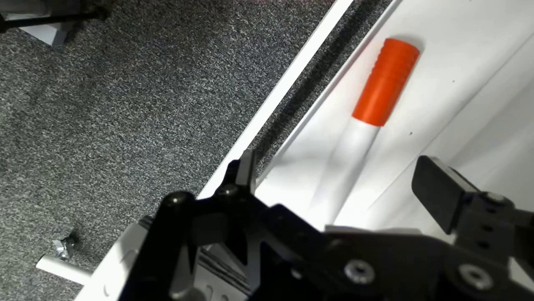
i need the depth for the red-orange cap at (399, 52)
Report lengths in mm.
144
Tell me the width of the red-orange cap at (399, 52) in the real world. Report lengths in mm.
18
